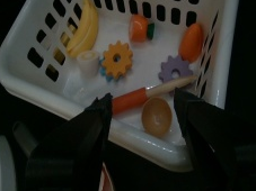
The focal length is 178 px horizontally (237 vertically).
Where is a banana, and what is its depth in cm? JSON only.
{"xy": [83, 28], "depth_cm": 31.3}
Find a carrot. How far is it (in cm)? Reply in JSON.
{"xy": [138, 29], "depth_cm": 29.5}
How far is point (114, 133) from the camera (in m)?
0.161
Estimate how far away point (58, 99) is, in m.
0.182
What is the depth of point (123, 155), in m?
0.271
